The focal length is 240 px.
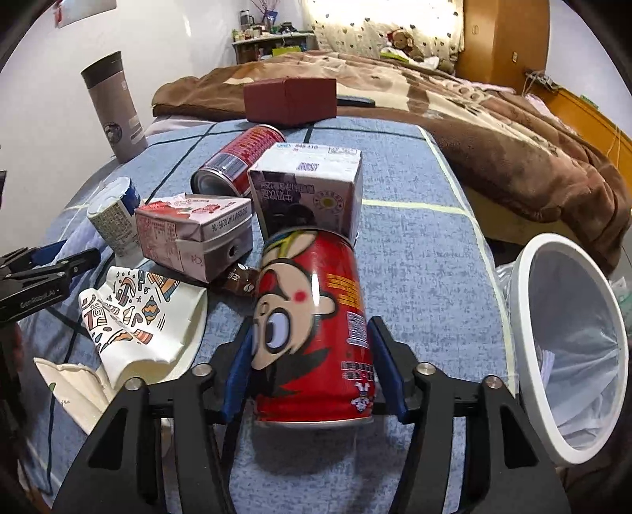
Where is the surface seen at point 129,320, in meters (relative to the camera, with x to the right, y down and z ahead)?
(-0.115, 0.037, 0.121)

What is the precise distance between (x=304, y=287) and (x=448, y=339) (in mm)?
95

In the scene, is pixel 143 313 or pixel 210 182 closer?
pixel 143 313

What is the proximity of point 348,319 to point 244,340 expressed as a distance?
43mm

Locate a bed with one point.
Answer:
(454, 115)

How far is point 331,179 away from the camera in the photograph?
0.10m

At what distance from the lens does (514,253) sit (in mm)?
750

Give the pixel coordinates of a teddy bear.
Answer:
(402, 40)

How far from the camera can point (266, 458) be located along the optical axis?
0.09 m

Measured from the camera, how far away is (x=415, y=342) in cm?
12.3

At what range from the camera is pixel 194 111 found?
0.46 meters

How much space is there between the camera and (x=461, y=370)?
110 millimetres

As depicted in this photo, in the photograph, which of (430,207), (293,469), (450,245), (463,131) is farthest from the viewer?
(463,131)

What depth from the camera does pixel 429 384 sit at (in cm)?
6.5

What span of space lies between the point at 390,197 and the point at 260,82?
23.9 cm

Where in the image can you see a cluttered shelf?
[273, 41]

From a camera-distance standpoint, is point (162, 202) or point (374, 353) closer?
point (374, 353)

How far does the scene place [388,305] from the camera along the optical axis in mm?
139

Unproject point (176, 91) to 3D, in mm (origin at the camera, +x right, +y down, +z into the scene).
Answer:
(-402, -518, 518)

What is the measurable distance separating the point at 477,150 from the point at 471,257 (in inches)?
16.63
